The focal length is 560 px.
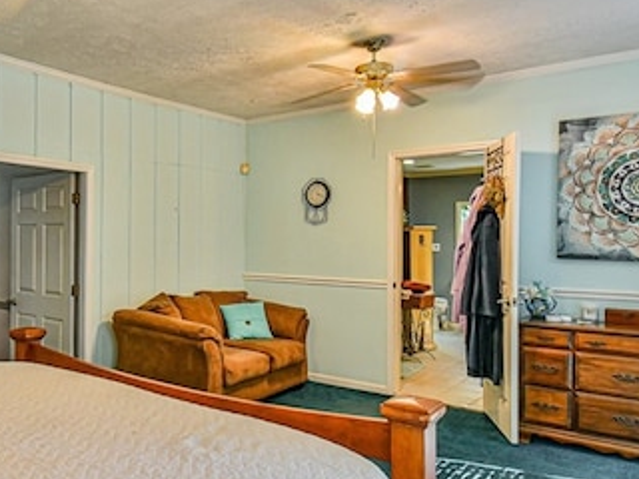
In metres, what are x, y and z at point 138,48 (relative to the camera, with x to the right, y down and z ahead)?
(-1.13, -1.19, 3.31)

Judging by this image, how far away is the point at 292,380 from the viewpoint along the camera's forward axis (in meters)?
4.86

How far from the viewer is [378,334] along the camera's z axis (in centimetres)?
506

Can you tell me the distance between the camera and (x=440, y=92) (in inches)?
186

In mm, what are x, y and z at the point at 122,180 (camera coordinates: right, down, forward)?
(-1577, -472, 4251)

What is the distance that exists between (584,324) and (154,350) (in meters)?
2.85

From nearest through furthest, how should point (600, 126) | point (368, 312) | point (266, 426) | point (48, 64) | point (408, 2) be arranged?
point (266, 426), point (408, 2), point (48, 64), point (600, 126), point (368, 312)

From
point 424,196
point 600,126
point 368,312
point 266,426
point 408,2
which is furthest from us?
point 424,196

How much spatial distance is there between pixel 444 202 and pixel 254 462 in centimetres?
846

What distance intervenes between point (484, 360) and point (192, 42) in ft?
9.90

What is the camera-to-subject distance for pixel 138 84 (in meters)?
4.11

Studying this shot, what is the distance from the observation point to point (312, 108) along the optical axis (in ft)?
16.9

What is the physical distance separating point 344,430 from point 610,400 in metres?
2.68

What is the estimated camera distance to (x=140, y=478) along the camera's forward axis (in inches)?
51.4

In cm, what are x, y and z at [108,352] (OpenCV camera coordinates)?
(-166, 89, 416)

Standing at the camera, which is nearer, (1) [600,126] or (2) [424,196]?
(1) [600,126]

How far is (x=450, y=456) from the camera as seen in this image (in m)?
3.74

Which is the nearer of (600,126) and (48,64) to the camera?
(48,64)

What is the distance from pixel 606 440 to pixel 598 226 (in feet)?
4.46

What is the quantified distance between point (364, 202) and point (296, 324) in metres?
1.22

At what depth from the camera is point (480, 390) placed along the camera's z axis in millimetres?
5544

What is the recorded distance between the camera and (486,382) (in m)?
4.63

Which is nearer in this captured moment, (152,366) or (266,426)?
(266,426)
